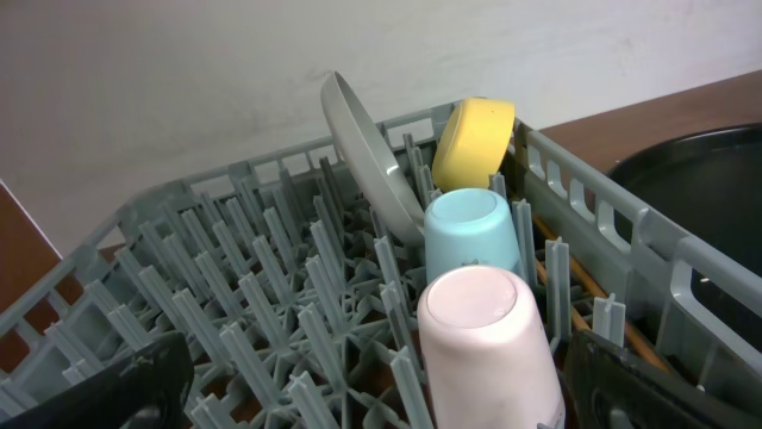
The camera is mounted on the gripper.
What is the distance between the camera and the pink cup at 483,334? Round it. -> 7 in.
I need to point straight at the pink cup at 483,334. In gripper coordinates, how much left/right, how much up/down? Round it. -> 2 in right and 2 in down.
